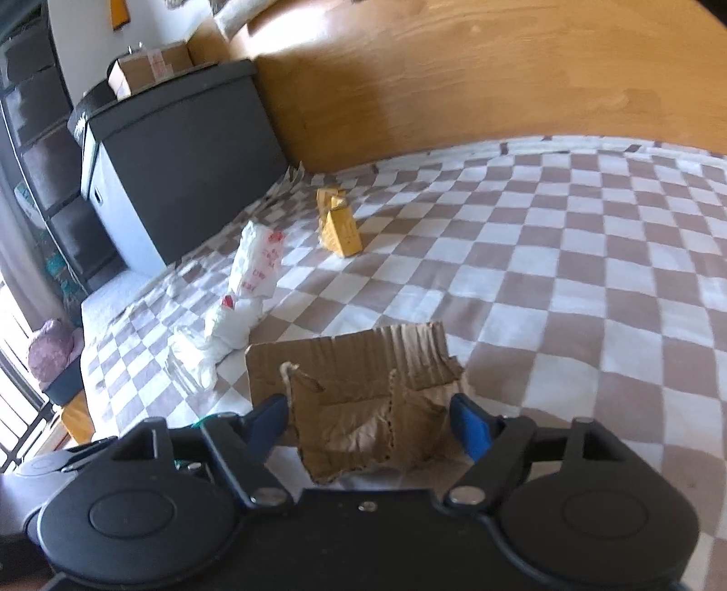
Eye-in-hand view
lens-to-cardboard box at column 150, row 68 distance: 0.550 m
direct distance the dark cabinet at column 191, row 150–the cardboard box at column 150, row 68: 0.396 m
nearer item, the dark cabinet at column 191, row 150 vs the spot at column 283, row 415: The spot at column 283, row 415
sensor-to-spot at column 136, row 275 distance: 0.791 m
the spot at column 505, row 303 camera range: 0.221 m
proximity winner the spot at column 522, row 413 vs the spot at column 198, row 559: The spot at column 198, row 559
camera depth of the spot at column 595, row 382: 0.149 m
